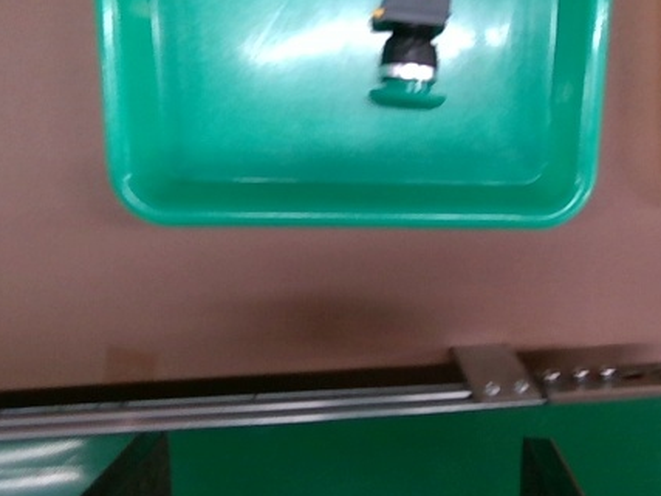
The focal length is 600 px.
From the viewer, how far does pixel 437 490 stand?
0.979 ft

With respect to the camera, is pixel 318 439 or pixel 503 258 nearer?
pixel 318 439

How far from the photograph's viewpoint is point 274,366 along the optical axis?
1.194 feet

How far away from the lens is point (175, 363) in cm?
36.6

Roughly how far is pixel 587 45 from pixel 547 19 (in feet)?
0.095

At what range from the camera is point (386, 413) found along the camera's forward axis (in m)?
0.291

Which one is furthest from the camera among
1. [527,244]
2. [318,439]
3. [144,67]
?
[527,244]

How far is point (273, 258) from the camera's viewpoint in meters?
0.348

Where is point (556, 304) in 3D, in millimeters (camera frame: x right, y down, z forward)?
(135, 34, 346)

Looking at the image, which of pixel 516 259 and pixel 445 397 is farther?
pixel 516 259

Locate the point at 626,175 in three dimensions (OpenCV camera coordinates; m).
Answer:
(0.169, -0.041, 0.326)

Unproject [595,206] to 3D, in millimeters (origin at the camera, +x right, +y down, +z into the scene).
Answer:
(152, -24, 331)

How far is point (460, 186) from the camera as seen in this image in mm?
329

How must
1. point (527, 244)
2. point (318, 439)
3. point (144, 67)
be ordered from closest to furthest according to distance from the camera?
1. point (318, 439)
2. point (144, 67)
3. point (527, 244)

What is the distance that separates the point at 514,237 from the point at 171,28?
0.219 metres

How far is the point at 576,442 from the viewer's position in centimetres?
28.9

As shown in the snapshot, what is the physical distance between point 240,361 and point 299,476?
8.8 cm

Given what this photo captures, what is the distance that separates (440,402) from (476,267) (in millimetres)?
87

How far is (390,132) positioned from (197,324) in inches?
6.21

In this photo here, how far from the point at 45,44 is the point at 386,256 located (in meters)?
0.213

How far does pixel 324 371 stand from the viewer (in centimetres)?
36.3

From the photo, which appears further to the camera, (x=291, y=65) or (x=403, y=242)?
(x=403, y=242)

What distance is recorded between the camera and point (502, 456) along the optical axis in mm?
292
